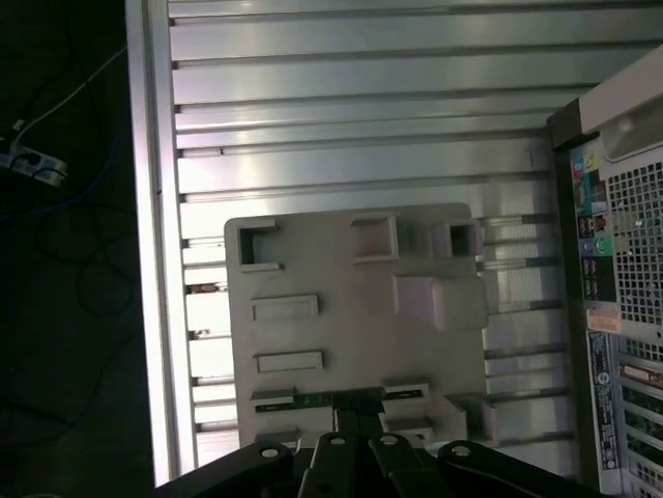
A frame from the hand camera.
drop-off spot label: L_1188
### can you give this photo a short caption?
gripper over a grey fixture on a slotted metal table

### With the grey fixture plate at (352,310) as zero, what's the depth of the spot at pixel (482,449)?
-24.2 cm.

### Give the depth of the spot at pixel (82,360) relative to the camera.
112.8 cm.

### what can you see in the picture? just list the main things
gripper, grey fixture, slotted metal surface, computer case, power strip, cables

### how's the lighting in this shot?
uneven, with bright glare and dark areas

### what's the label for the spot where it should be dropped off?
the drop-off spot is labelled L_1188.

